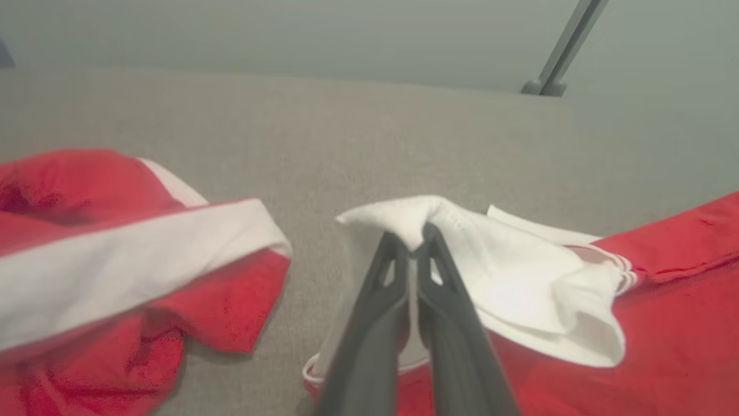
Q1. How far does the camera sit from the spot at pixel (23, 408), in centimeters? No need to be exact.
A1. approximately 15 centimeters

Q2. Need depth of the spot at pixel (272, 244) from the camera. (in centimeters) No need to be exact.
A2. approximately 21 centimeters

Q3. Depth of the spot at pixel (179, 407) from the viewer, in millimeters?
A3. approximately 205 millimeters

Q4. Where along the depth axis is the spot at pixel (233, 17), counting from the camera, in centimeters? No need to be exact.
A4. approximately 57 centimeters

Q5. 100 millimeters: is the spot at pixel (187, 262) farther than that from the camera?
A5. yes

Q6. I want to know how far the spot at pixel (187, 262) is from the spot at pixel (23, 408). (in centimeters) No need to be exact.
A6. approximately 7 centimeters

